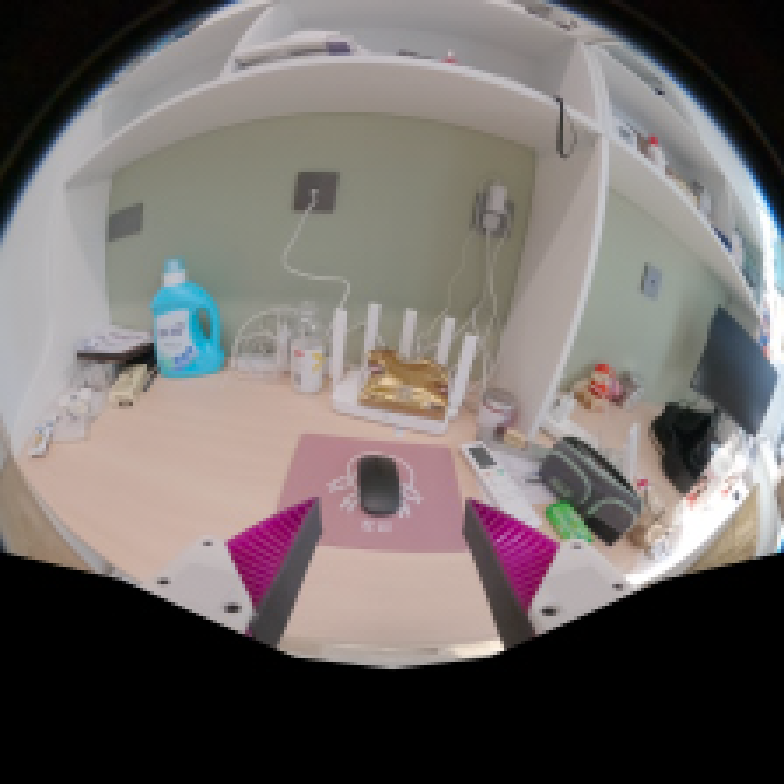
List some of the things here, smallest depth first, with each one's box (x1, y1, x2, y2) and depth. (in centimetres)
- green packet: [546, 500, 592, 542]; 38.6 cm
- dark gray pencil case: [539, 438, 640, 546]; 39.4 cm
- pink mouse pad: [280, 434, 466, 553]; 39.6 cm
- black computer mouse: [357, 455, 402, 514]; 42.8 cm
- white remote control: [462, 441, 542, 528]; 46.5 cm
- gold foil package: [357, 350, 448, 420]; 54.3 cm
- glass jar: [480, 388, 518, 430]; 55.0 cm
- blue detergent bottle: [150, 259, 224, 378]; 55.5 cm
- white plastic bottle: [290, 301, 326, 392]; 55.6 cm
- white wifi router: [329, 304, 476, 434]; 60.9 cm

